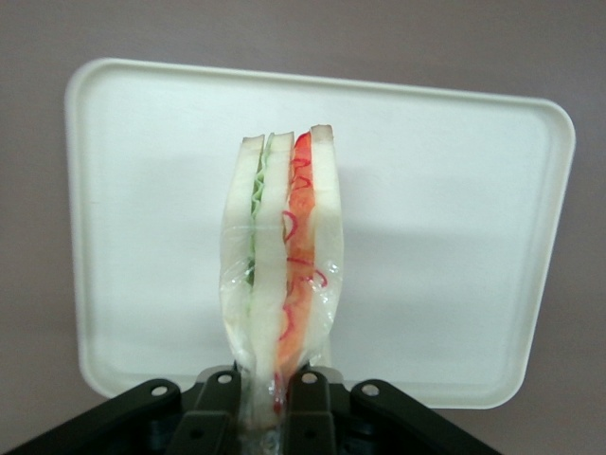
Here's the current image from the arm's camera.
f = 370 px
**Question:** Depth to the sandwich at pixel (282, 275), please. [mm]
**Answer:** Somewhere near 132 mm.

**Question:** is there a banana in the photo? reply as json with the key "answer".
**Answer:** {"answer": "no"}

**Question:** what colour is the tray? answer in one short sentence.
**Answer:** the tray is off-white.

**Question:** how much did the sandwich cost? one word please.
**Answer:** unknown

